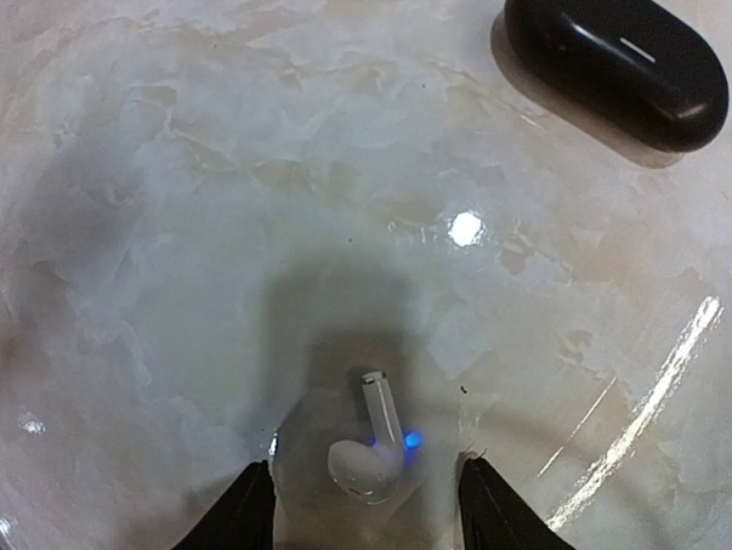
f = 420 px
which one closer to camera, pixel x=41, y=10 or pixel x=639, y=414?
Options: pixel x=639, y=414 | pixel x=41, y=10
pixel x=639, y=414
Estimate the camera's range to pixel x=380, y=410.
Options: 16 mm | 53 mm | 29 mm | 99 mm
99 mm
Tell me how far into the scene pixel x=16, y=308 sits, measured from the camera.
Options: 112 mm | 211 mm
112 mm
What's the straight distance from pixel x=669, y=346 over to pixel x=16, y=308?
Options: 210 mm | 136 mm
210 mm
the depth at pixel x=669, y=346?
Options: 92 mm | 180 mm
92 mm
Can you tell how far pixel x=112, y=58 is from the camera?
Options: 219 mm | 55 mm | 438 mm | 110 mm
110 mm
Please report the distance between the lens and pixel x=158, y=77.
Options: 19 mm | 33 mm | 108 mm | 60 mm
108 mm
